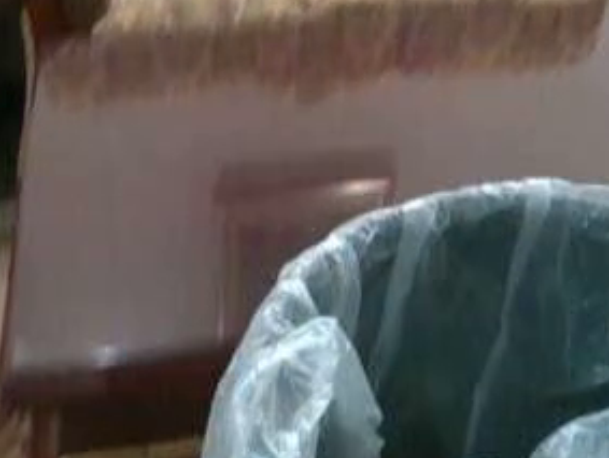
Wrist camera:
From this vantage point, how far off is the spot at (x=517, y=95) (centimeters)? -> about 110.9 centimeters
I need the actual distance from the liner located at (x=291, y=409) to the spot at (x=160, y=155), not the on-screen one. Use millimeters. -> about 732 millimeters
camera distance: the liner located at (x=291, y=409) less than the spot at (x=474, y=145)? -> yes
